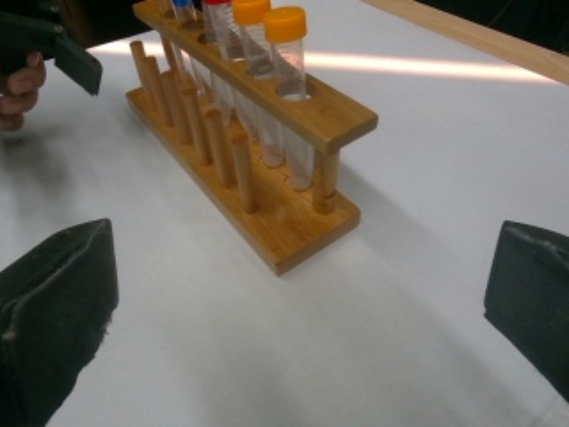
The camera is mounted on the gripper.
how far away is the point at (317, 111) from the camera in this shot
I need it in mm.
201 millimetres
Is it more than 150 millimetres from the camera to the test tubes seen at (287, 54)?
yes
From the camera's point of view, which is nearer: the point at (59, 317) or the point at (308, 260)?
the point at (59, 317)
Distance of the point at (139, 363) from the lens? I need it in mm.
199 millimetres
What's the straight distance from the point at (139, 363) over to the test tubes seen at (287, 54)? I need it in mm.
178 millimetres
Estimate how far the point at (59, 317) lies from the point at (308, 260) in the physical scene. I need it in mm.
186 millimetres
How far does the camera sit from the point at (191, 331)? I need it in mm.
211 millimetres
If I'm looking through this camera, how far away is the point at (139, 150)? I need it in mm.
319 millimetres
